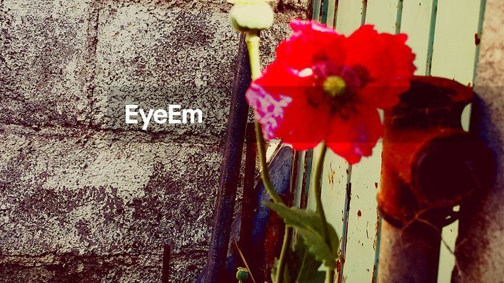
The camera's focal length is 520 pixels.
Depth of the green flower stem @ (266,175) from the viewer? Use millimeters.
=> 351 millimeters
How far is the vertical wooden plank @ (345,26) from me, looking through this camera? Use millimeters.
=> 665 millimeters
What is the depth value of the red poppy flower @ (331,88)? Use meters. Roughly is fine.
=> 0.30 meters
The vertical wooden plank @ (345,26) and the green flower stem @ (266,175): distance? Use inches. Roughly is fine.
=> 15 inches
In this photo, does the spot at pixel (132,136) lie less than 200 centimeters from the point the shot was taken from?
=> yes
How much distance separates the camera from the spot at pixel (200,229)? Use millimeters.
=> 777 millimeters
